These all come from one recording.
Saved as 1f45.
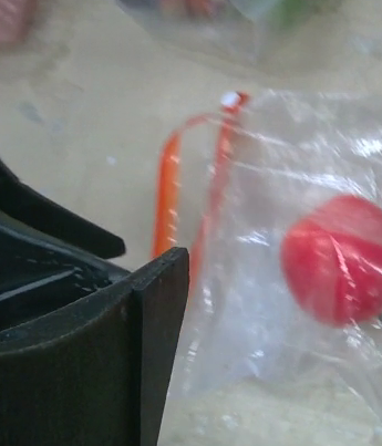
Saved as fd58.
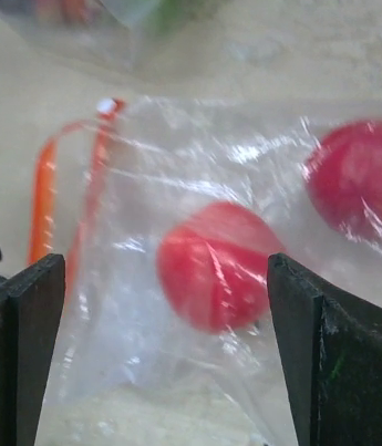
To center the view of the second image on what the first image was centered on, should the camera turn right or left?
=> left
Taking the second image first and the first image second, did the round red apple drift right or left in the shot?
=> right
